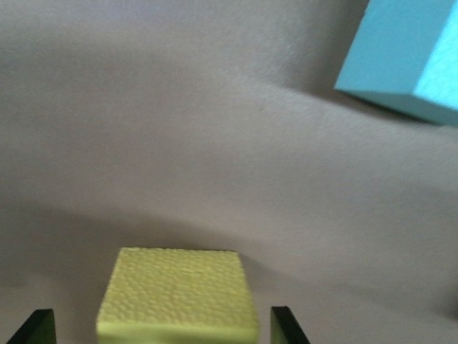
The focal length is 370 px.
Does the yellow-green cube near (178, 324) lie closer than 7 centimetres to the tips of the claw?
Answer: Yes.
